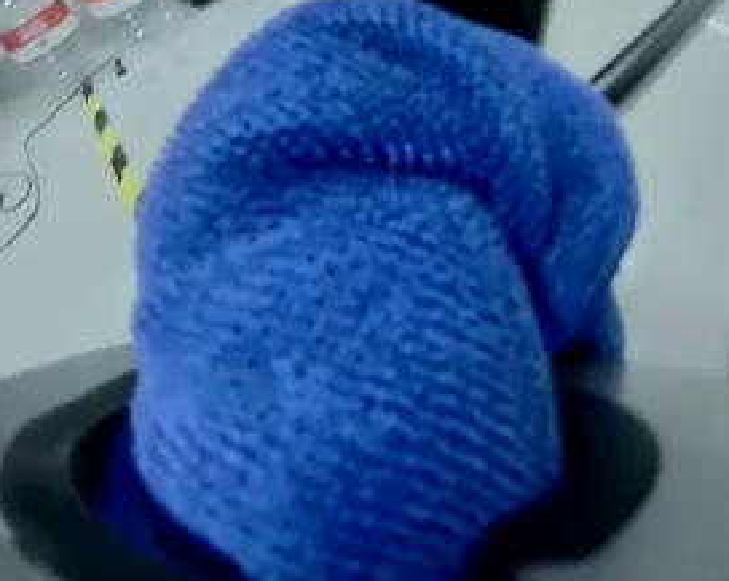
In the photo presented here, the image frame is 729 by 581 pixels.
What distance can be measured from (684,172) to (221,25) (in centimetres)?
99.4

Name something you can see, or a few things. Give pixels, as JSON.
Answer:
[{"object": "blue cloth", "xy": [352, 336]}]

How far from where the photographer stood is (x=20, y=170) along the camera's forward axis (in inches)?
27.72

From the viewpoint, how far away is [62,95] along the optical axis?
0.786 m

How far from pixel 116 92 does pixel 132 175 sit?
301 millimetres

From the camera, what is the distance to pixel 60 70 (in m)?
0.720

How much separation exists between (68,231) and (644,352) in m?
0.879

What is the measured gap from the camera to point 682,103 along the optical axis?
0.549m

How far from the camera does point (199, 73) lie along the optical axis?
0.734 meters

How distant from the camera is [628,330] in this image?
1.531ft

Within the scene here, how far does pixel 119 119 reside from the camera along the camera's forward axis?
0.716 meters

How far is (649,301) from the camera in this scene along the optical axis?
47.2 cm

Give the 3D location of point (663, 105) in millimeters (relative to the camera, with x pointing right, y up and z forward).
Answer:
(501, 257, 552)

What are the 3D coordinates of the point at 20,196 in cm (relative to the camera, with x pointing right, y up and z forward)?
(-72.0, 14.2, 67.3)

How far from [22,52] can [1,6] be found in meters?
0.117
